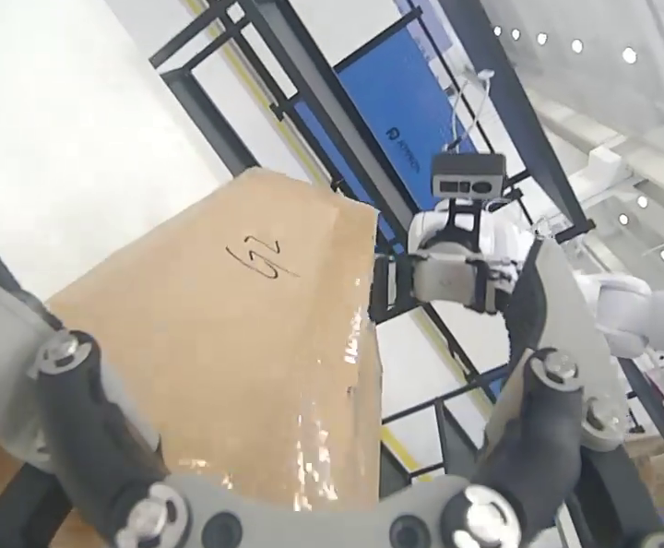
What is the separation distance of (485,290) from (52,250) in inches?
14.83

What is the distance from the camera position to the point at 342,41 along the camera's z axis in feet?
9.125

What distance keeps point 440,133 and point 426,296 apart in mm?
2883

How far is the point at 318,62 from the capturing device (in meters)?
1.099

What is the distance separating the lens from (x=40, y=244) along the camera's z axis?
13.92 inches

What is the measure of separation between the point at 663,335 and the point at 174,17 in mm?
2650

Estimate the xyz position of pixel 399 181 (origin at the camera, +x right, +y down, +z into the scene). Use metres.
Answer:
(0.195, -0.266, 1.259)

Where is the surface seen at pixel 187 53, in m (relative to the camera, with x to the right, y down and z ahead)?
(-0.818, -1.240, 2.344)

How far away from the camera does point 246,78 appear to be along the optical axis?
286.1 cm

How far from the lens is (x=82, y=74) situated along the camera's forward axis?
0.483m

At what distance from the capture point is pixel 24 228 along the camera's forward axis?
34.5 centimetres

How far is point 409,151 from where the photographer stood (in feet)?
10.255

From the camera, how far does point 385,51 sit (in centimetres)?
276.1

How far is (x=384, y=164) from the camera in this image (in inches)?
48.02

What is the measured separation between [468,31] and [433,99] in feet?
7.195

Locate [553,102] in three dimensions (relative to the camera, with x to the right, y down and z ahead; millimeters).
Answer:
(3173, -2427, 6082)
